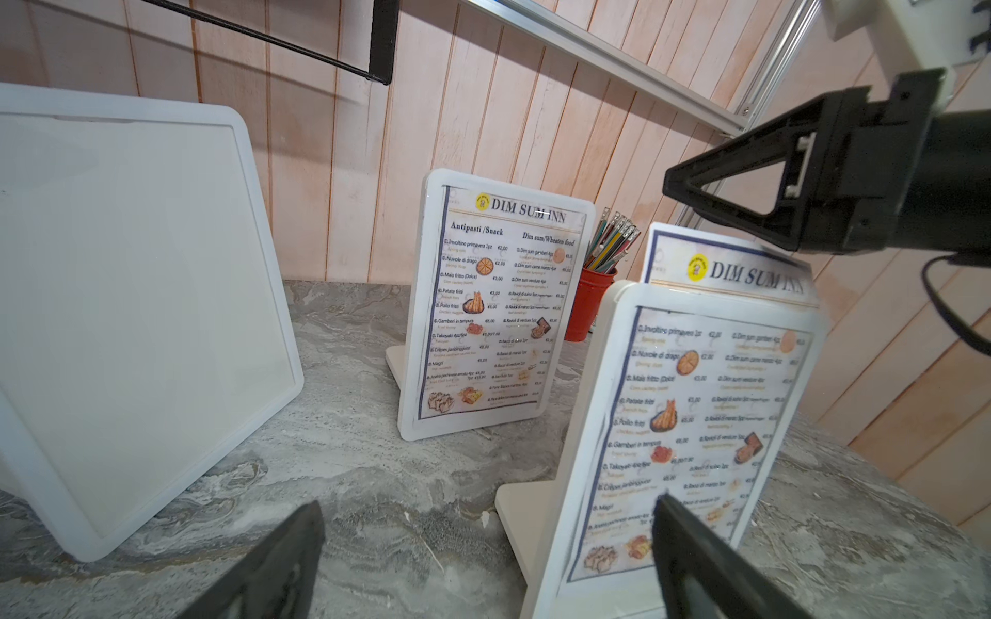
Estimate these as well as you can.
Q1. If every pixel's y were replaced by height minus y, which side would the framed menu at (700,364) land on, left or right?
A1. right

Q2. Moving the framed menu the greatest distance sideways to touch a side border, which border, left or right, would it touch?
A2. left

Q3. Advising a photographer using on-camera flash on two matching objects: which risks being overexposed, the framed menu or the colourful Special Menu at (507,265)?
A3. the framed menu

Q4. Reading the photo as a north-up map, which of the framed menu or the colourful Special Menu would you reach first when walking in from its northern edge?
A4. the colourful Special Menu

